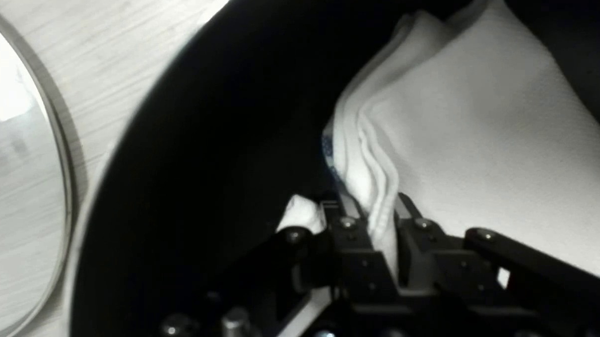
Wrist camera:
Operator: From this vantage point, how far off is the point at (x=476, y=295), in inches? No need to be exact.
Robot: 3 inches
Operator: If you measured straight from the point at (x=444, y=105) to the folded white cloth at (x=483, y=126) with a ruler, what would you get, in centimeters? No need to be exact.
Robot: 2 centimeters
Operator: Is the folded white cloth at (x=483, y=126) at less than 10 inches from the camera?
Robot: yes
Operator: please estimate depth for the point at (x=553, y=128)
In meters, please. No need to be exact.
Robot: 0.18 meters
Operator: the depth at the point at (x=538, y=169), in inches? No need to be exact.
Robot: 7 inches
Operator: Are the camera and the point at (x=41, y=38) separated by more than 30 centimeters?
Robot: no
